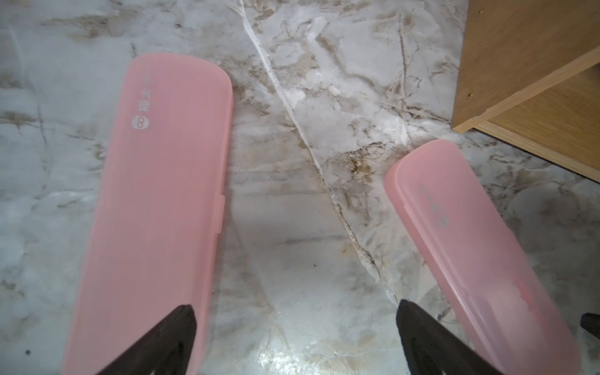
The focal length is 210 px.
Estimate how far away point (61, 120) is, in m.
0.152
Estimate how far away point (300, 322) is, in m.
0.158
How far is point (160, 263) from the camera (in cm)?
13.9
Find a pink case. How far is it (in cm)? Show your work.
Position in the image: (472, 252)
Edge pixels: (443, 292), (520, 247)
Span in the image = √((520 − 443)² + (292 − 247)²) = 89 px
Real span ≈ 7.5 cm
Depth = focal length × real span / span in the image = 210 × 7.5 / 89 = 17.7 cm
